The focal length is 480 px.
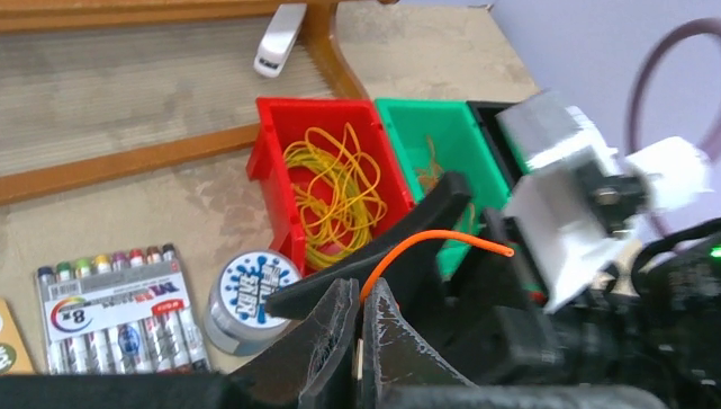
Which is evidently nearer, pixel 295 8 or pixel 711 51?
pixel 295 8

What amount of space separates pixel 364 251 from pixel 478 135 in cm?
32.3

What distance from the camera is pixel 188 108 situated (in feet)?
1.614

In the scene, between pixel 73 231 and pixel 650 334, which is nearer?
pixel 650 334

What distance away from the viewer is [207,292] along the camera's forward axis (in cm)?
40.8

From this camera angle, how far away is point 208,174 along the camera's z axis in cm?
46.5

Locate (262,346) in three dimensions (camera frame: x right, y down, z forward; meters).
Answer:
(-0.075, 0.109, 0.377)

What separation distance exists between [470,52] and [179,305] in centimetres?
57.5

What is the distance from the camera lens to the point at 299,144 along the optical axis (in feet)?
1.621

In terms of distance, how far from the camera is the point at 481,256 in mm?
210

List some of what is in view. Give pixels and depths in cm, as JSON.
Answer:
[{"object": "red bin", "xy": [269, 152], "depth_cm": 41.4}, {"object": "green bin", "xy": [460, 124], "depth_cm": 54.0}]

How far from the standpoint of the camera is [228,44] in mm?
555

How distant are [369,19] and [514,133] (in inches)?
22.17

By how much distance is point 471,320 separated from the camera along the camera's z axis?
0.202 m

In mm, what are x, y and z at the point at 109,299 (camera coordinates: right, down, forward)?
(-185, 70, 365)

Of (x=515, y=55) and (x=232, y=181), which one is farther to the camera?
(x=515, y=55)

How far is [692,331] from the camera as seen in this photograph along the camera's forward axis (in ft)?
0.602

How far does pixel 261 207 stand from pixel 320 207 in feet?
0.182
